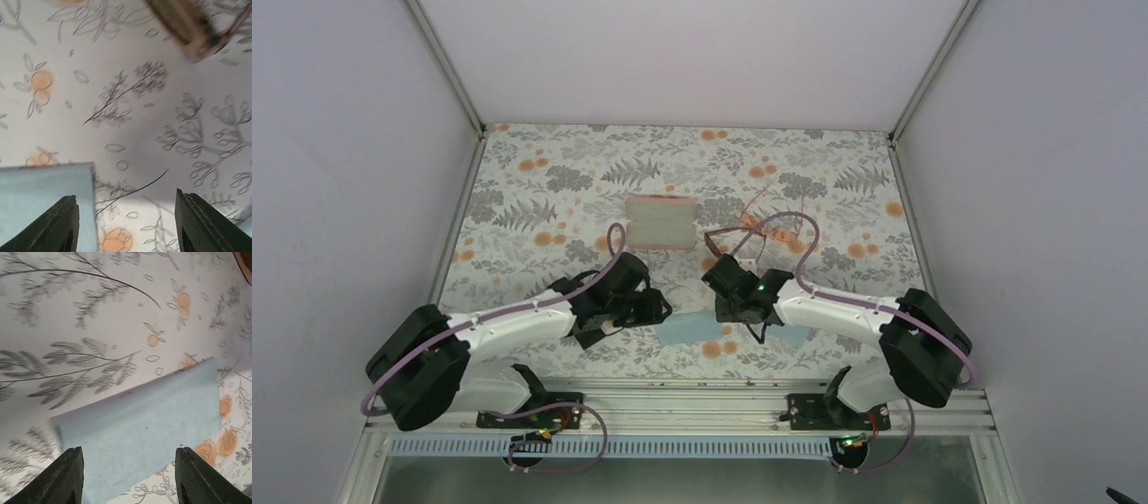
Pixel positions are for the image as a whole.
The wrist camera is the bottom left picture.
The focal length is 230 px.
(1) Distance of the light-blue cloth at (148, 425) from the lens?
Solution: About 16.6 centimeters
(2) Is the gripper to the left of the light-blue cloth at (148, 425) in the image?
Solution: Yes
